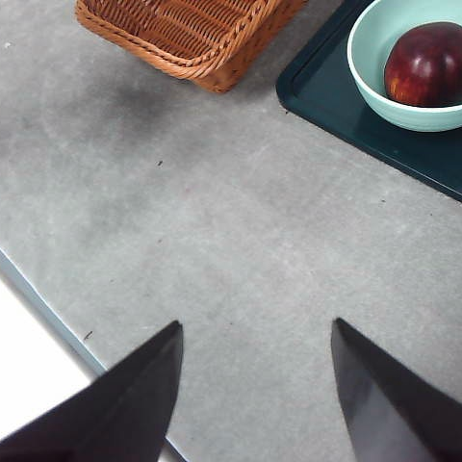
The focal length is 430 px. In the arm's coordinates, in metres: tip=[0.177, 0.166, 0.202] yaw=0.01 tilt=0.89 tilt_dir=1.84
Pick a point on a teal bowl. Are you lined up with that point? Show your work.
Teal bowl: pixel (363, 43)
Going straight down, the gripper lands at: (339, 403)
Gap right in the image ≈ 0.046 m
Gap up in the image ≈ 0.247 m
Image right, in the arm's axes = (cos(yaw), sin(yaw)) = (cos(0.01), sin(0.01)) = (1.000, 0.010)
Image up, in the arm's axes = (-sin(yaw), cos(yaw)) = (-0.010, 1.000)
Move = gap right × image right + gap up × image up = 0.046 × (1.000, 0.010) + 0.247 × (-0.010, 1.000) = (0.044, 0.247) m
Goal = tip + move = (0.177, 0.166) + (0.044, 0.247) = (0.221, 0.413) m
Distance to move = √(0.044² + 0.247²) = 0.251 m
Lined up (within 0.02 m)? 0.251 ≥ 0.02, so no
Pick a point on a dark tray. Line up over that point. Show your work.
Dark tray: pixel (401, 155)
Going straight down, the gripper lands at: (339, 403)
Gap right in the image ≈ 0.063 m
Gap up in the image ≈ 0.172 m
Image right, in the arm's axes = (cos(yaw), sin(yaw)) = (cos(0.01), sin(0.01)) = (1.000, 0.010)
Image up, in the arm's axes = (-sin(yaw), cos(yaw)) = (-0.010, 1.000)
Move = gap right × image right + gap up × image up = 0.063 × (1.000, 0.010) + 0.172 × (-0.010, 1.000) = (0.061, 0.173) m
Goal = tip + move = (0.177, 0.166) + (0.061, 0.173) = (0.238, 0.339) m
Distance to move = √(0.061² + 0.173²) = 0.183 m
Lined up already (within 0.02 m)? 0.183 ≥ 0.02, so no
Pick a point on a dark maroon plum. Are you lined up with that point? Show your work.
Dark maroon plum: pixel (430, 64)
Going straight down, the gripper lands at: (339, 403)
Gap right in the image ≈ 0.087 m
Gap up in the image ≈ 0.206 m
Image right, in the arm's axes = (cos(yaw), sin(yaw)) = (cos(0.01), sin(0.01)) = (1.000, 0.010)
Image up, in the arm's axes = (-sin(yaw), cos(yaw)) = (-0.010, 1.000)
Move = gap right × image right + gap up × image up = 0.087 × (1.000, 0.010) + 0.206 × (-0.010, 1.000) = (0.085, 0.207) m
Goal = tip + move = (0.177, 0.166) + (0.085, 0.207) = (0.262, 0.373) m
Distance to move = √(0.085² + 0.207²) = 0.224 m
Lined up (within 0.02 m)? 0.224 ≥ 0.02, so no
